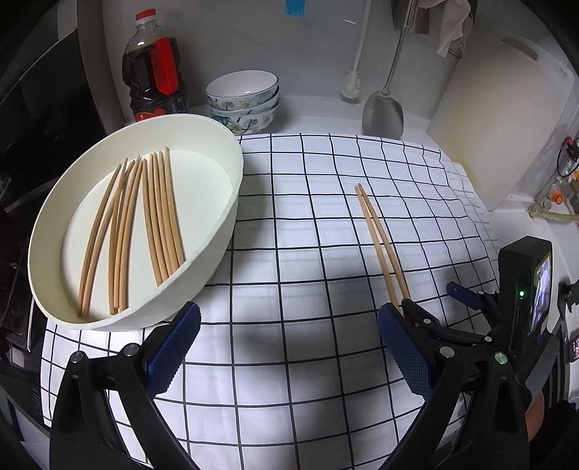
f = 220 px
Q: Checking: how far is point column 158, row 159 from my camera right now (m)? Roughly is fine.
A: 0.27
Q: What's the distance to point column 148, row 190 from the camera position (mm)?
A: 236
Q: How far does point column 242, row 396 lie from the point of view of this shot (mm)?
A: 154
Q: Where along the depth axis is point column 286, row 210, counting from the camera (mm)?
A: 266
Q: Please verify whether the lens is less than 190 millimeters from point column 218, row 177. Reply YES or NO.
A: NO
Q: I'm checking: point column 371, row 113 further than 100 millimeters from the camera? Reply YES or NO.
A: YES
